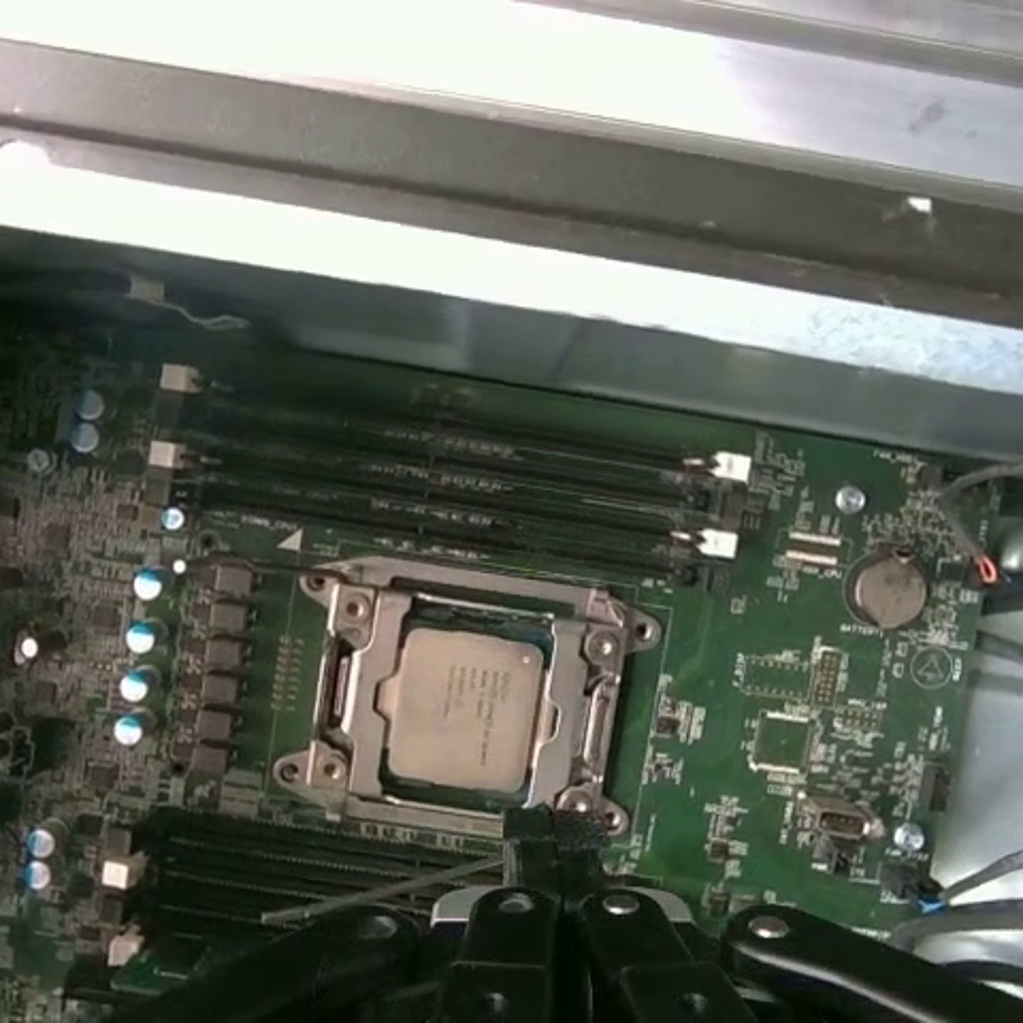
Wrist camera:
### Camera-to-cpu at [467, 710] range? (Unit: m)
0.238 metres

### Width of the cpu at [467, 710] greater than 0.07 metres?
No

